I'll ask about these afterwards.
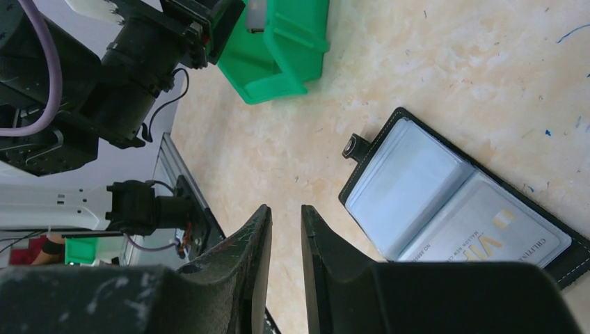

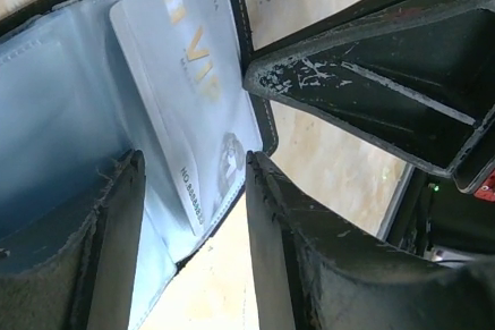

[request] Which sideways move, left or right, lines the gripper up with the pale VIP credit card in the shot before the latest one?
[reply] right
